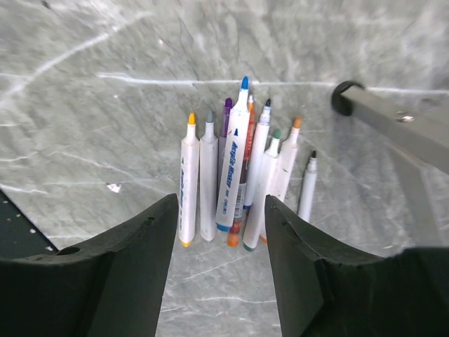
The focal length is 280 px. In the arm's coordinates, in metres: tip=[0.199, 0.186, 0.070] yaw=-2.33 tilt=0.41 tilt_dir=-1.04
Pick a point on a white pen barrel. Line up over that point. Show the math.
White pen barrel: pixel (259, 142)
Spot straight below the gripper: (214, 160)
Offset right in the picture ≈ 0.032 m
Offset up in the picture ≈ 0.011 m
Picture right, in the arm's axes = (cos(yaw), sin(yaw)) = (cos(-2.33), sin(-2.33)) = (-0.688, -0.725)
Picture up, in the arm's axes = (-sin(yaw), cos(yaw)) = (0.725, -0.688)
Move = offset right * picture right + offset up * picture up = 0.032 * (-0.688, -0.725) + 0.011 * (0.725, -0.688) = (-0.014, -0.031) m
Goal = tip + move = (0.199, 0.186) + (-0.014, -0.031) = (0.185, 0.155) m
Distance to move = sqrt((-0.014)^2 + (-0.031)^2) = 0.034 m
Lined up before the move (within 0.02 m)? 0.034 >= 0.02, so no
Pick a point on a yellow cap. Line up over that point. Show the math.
Yellow cap: pixel (192, 115)
Spot straight below the gripper: (214, 160)
Offset right in the picture ≈ -0.013 m
Offset up in the picture ≈ 0.031 m
Picture right, in the arm's axes = (cos(yaw), sin(yaw)) = (cos(-2.33), sin(-2.33)) = (-0.688, -0.725)
Picture up, in the arm's axes = (-sin(yaw), cos(yaw)) = (0.725, -0.688)
Move = offset right * picture right + offset up * picture up = -0.013 * (-0.688, -0.725) + 0.031 * (0.725, -0.688) = (0.031, -0.012) m
Goal = tip + move = (0.199, 0.186) + (0.031, -0.012) = (0.230, 0.174) m
Distance to move = sqrt(0.031^2 + (-0.012)^2) = 0.033 m
Lined up before the move (within 0.02 m)? 0.033 >= 0.02, so no
